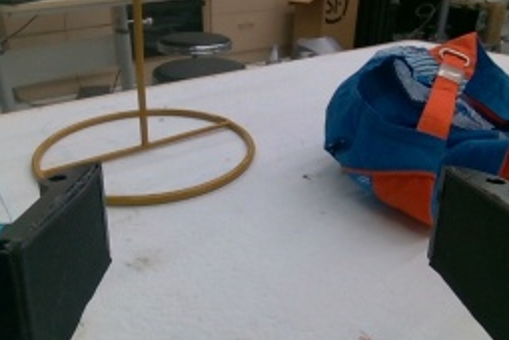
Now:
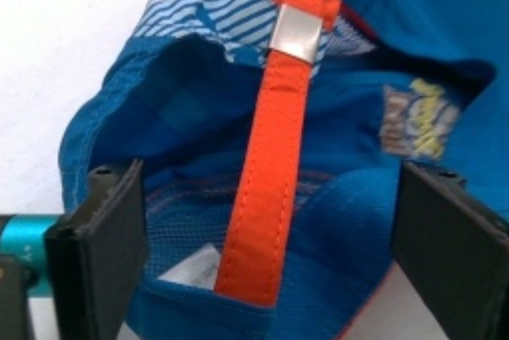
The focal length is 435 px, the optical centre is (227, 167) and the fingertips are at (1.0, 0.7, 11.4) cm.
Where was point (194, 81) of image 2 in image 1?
[391, 91]
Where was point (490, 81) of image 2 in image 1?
out of view
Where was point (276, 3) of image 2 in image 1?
[439, 62]
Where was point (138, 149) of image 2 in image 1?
[358, 121]
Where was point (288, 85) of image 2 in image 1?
[446, 87]
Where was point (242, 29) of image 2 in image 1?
[421, 68]
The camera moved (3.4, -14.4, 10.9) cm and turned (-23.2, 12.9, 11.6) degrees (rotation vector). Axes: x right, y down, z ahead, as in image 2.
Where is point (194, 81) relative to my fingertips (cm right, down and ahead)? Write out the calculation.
Same point in image 1: (391, 91)
Lens distortion: small
Without the rotation = (391, 91) rotated by (23.2, -12.9, -11.6) degrees = (265, -133)
Parallax in y = -133 - 81 = -214 px
Pixels from centre = -133 - 167 = -300 px
Depth = (focal length * move down - pixels from centre * move ahead) / parallax = (435 * (-14.4) - (-300) * 10.9) / (-214) = (-6264 - (-3270)) / (-214) = -2994 / (-214) = 14.0 cm
Right of the camera = (x - centre x) * depth / focal length = (194 - 227) * 14.0 / 435 = -1.1 cm
Down from the camera = (y - centre y) * depth / focal length = (81 - 167) * 14.0 / 435 = -2.8 cm
From the fingertips = (right, down, depth) - fingertips = (-1.1, -2.8, 14.0) - (1.0, 0.7, 11.4) = (-2.1, -3.5, 2.6) cm
Between the fingers? no
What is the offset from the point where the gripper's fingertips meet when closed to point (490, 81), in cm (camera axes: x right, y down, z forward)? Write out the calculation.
Same point in image 1: out of view, so can't triangulate
Depth ≈ 18.1 cm
Right of the camera = (x - centre x) * depth / focal length = (490 - 227) * 18.1 / 435 = 10.9 cm
Down from the camera = (y - centre y) * depth / focal length = (81 - 167) * 18.1 / 435 = -3.6 cm
From the fingertips = (right, down, depth) - fingertips = (10.9, -3.6, 18.1) - (1.0, 0.7, 11.4) = (9.9, -4.3, 6.7) cm
Between the fingers? no
